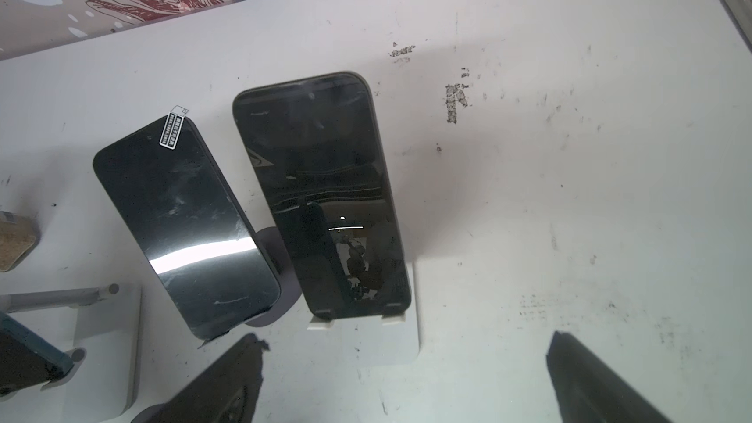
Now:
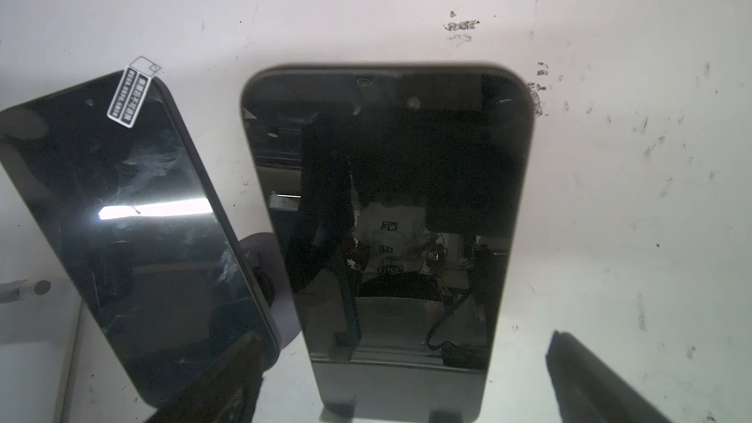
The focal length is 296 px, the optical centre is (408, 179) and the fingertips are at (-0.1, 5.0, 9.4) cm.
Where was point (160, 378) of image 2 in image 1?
[204, 317]
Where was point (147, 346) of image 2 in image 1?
[193, 294]
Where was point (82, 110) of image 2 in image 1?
[145, 142]
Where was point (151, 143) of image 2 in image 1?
[186, 157]
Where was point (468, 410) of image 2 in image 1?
[405, 300]
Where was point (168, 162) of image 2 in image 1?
[197, 167]
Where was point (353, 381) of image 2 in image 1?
[331, 300]
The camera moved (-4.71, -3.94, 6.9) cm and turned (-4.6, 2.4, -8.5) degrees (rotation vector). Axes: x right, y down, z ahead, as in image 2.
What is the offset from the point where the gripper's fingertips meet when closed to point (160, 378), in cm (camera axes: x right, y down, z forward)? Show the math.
Match in image 1: (204, 317)
Lens distortion: small
Corrected for the turn = (204, 317) rotated by (4.6, -2.4, 8.5) degrees = (175, 261)
Parallax in y = 261 - 378 = -117 px
Pixels from centre = 261 - 179 = 82 px
Depth = (focal length × move down - pixels from centre × move ahead) / parallax = (296 × (-3.94) - 82 × 6.9) / (-117) = (-1166.24 - 565.8) / (-117) = -1732.04 / (-117) = 14.8 cm
Right of the camera ≈ -12.4 cm
Down from the camera ≈ 9.3 cm
Offset = (right, down, depth) - fingertips = (-12.4, 9.3, 14.8) - (-0.1, 5.0, 9.4) = (-12.3, 4.3, 5.4) cm
Between the fingers? no
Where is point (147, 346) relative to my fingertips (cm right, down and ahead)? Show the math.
Match in image 1: (193, 294)
Lens distortion: small
Corrected for the turn = (193, 294) rotated by (4.6, -2.4, 8.5) degrees = (166, 237)
Parallax in y = 237 - 346 = -109 px
Pixels from centre = 237 - 179 = 58 px
Depth = (focal length × move down - pixels from centre × move ahead) / parallax = (296 × (-3.94) - 58 × 6.9) / (-109) = (-1166.24 - 400.2) / (-109) = -1566.44 / (-109) = 14.4 cm
Right of the camera ≈ -12.7 cm
Down from the camera ≈ 7.7 cm
Offset = (right, down, depth) - fingertips = (-12.7, 7.7, 14.4) - (-0.1, 5.0, 9.4) = (-12.6, 2.7, 5.0) cm
Between the fingers? no
